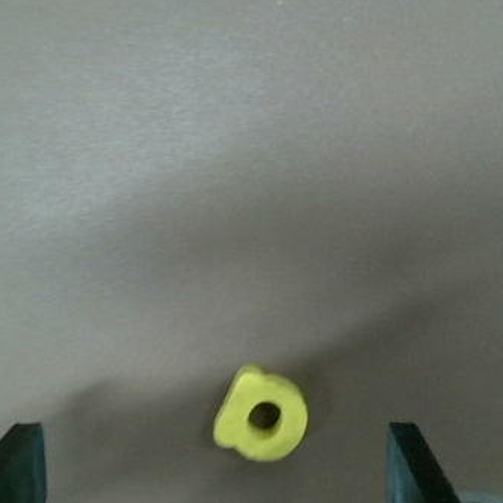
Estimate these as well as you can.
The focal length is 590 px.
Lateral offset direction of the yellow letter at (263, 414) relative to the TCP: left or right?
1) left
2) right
2)
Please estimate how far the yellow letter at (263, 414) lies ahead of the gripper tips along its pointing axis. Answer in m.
0.015 m
